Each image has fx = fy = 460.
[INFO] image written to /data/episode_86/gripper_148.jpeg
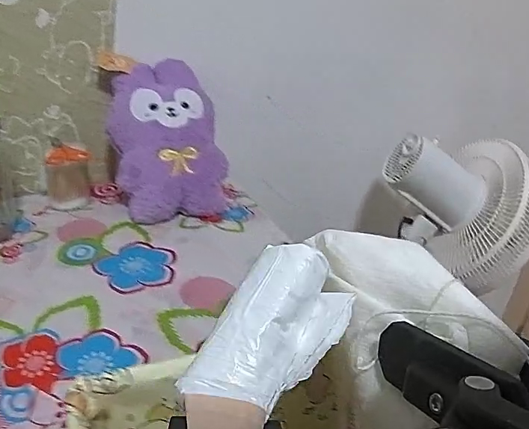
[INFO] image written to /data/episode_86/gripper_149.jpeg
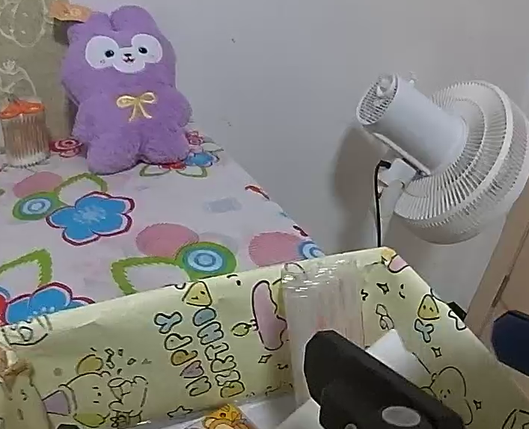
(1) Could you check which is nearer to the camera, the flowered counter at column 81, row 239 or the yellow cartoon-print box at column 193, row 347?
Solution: the yellow cartoon-print box
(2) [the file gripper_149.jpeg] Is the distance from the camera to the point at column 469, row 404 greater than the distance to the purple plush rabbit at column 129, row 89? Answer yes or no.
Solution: no
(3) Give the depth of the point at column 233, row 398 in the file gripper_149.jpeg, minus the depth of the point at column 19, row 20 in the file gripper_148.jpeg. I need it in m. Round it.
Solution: -0.28 m
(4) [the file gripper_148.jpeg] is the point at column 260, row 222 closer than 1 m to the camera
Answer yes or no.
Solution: yes
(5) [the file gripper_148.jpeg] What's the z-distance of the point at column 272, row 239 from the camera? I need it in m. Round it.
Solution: 0.52 m
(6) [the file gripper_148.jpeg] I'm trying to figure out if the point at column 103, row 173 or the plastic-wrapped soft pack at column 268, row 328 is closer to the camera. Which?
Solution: the plastic-wrapped soft pack at column 268, row 328
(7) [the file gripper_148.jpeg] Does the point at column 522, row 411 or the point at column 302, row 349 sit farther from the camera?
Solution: the point at column 302, row 349
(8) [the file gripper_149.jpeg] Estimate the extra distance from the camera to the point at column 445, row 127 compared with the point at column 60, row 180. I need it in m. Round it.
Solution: 0.19 m
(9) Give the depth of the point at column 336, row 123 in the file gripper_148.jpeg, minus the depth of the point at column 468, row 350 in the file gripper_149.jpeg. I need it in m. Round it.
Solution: 0.59 m
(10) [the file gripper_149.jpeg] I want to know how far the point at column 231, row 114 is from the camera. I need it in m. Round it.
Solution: 0.70 m
